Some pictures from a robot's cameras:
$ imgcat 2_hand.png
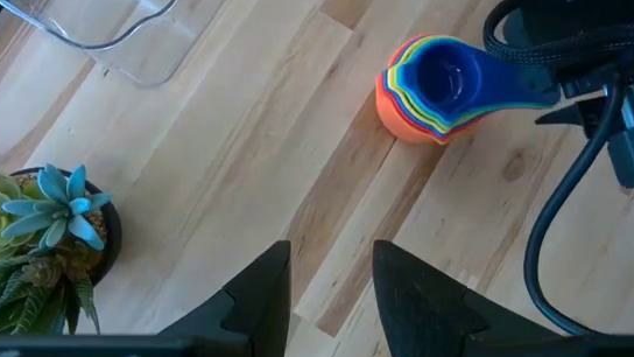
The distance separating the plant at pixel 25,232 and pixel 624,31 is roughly 35.7 cm.
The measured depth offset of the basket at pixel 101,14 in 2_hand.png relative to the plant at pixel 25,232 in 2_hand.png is 10.5 cm.
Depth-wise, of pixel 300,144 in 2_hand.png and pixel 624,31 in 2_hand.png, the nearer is pixel 624,31 in 2_hand.png.
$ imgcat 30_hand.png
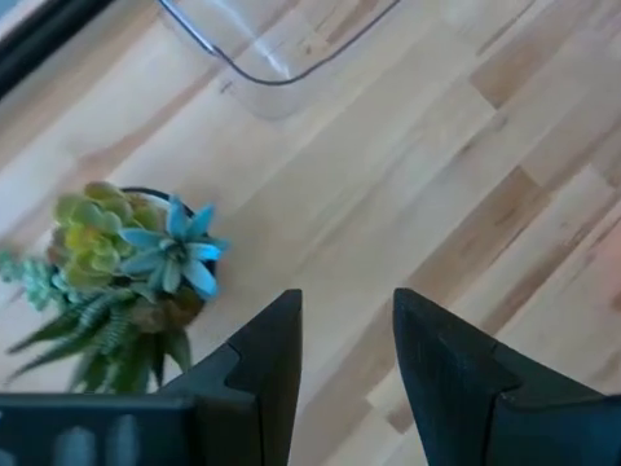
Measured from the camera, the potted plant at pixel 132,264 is 22.1 cm away.
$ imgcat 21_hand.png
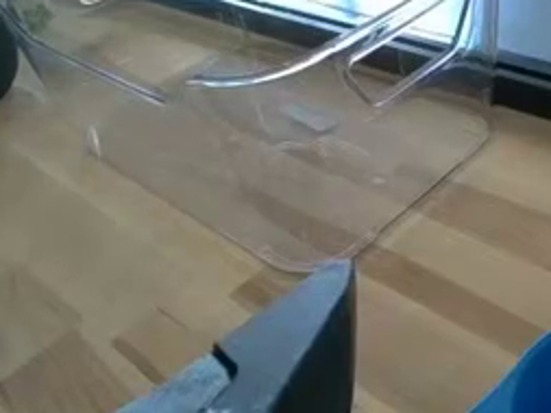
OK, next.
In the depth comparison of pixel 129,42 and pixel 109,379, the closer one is pixel 109,379.
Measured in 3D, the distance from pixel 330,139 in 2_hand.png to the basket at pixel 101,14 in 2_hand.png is 23.8 cm.
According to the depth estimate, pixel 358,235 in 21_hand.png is 33.6 cm from the camera.
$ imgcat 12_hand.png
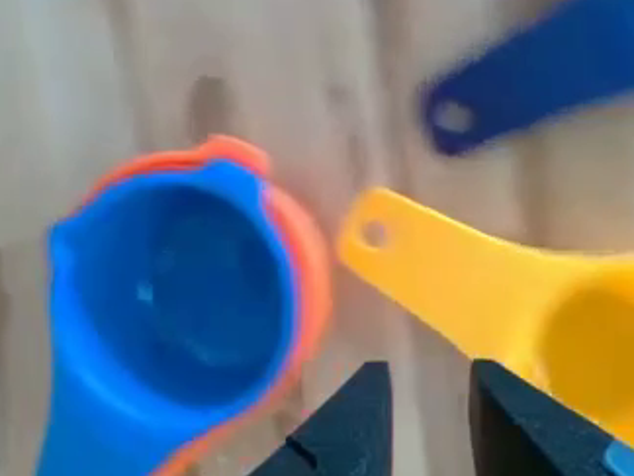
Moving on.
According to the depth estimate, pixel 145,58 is 25.4 cm from the camera.
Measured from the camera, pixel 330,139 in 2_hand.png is 34.9 cm away.
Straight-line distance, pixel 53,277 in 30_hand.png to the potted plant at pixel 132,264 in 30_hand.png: 7.9 cm.
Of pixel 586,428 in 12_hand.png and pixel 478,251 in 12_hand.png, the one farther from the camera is pixel 478,251 in 12_hand.png.
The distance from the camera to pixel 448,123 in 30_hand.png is 35.1 cm.
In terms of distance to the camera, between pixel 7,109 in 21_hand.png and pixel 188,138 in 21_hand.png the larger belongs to pixel 7,109 in 21_hand.png.
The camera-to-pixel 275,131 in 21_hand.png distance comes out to 27.4 cm.
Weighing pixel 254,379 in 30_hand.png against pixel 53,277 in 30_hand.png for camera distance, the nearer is pixel 254,379 in 30_hand.png.
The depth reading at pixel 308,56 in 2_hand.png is 35.6 cm.
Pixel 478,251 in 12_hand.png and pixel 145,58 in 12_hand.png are 14.9 cm apart.
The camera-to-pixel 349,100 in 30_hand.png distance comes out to 34.5 cm.
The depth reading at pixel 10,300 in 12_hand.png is 27.0 cm.
